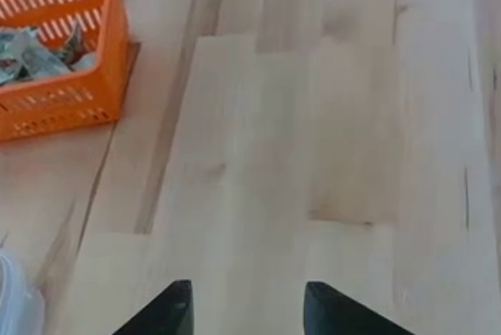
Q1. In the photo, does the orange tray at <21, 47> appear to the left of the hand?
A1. Yes.

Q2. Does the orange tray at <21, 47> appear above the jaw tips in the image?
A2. Yes.

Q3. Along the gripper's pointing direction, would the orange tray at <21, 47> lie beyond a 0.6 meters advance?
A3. No.

